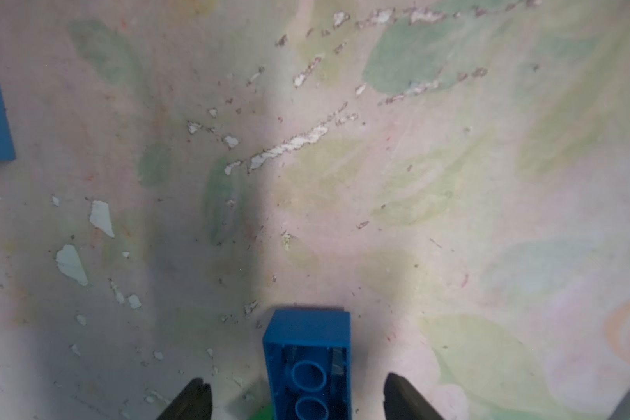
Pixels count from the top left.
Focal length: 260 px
Prompt: What's the straight-line gap from fingertip to the dark blue lego brick @ (307, 370) (millimeters)?
Response: 7 millimetres

